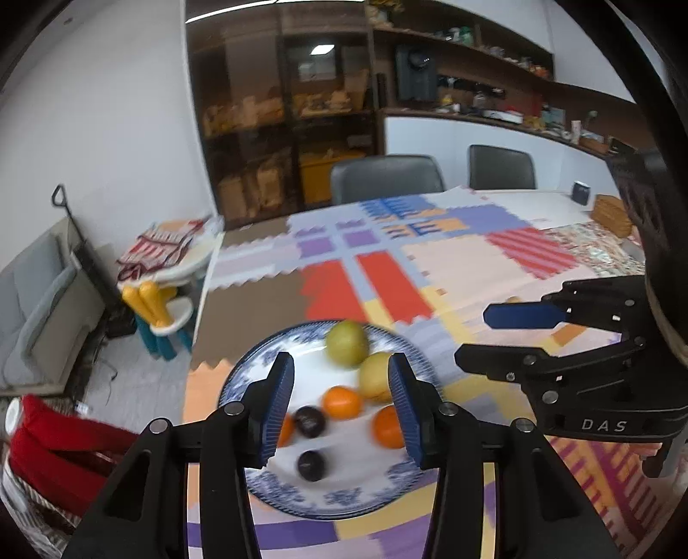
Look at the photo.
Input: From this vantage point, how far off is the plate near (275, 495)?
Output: approximately 0.161m
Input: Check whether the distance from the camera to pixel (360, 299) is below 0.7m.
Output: yes
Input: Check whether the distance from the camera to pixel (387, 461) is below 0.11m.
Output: no
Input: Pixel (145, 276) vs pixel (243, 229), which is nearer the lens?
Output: pixel (243, 229)
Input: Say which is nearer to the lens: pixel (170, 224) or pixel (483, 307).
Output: pixel (483, 307)
